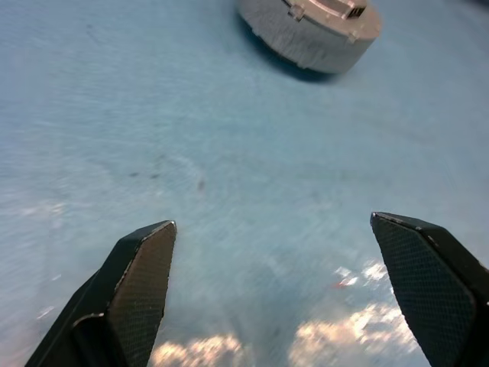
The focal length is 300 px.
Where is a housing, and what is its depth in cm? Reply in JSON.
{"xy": [310, 30], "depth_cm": 18.4}
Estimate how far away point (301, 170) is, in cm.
16.1
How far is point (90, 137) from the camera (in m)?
0.128
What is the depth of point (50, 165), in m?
0.118
